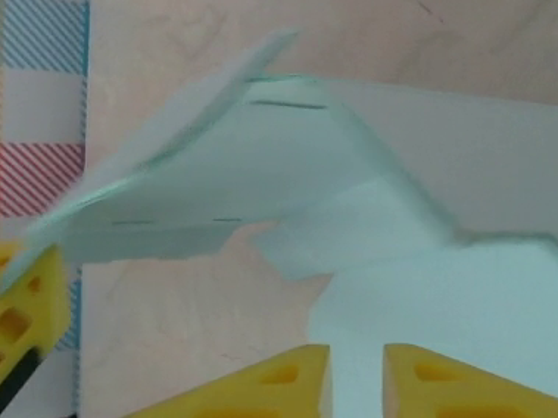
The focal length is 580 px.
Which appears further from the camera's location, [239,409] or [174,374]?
[174,374]

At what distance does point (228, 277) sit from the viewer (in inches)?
16.10

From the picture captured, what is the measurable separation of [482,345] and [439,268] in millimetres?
36

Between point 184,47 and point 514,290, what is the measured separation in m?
0.331

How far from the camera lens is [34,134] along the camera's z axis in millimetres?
716

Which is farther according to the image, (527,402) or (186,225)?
(186,225)

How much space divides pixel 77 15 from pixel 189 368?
0.474 meters

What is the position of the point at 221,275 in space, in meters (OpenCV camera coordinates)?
(-0.039, 0.046, 0.417)

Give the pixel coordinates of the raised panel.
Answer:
(368, 153)

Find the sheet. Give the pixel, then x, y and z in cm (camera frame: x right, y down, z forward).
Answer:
[546,345], at (9.8, 5.0, 20.7)

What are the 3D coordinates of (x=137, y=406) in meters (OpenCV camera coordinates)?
(-0.128, 0.181, 0.567)

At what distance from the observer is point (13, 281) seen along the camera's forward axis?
0.217 m

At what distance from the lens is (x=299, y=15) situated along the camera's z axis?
326 millimetres

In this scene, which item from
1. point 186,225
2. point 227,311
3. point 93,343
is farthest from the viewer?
point 93,343

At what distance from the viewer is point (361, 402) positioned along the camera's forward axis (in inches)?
11.67

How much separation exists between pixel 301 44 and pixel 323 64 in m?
0.025

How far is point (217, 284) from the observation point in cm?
42.4

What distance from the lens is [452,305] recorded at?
0.243m

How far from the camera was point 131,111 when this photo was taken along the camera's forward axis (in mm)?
557
